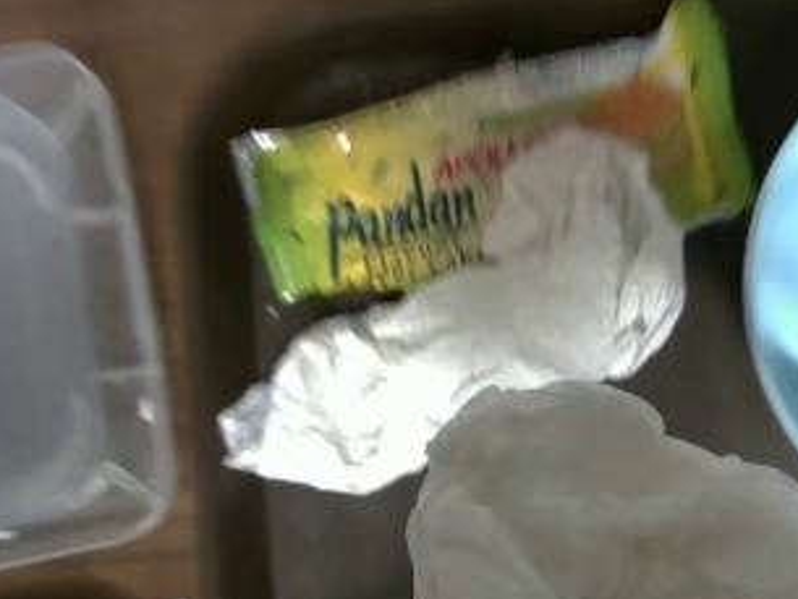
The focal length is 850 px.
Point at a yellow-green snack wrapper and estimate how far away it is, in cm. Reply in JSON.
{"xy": [370, 184], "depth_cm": 22.6}
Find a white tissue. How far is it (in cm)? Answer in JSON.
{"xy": [561, 312], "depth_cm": 21.1}
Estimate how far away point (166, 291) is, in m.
0.24
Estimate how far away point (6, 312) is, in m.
0.23
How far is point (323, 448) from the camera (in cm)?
21.8
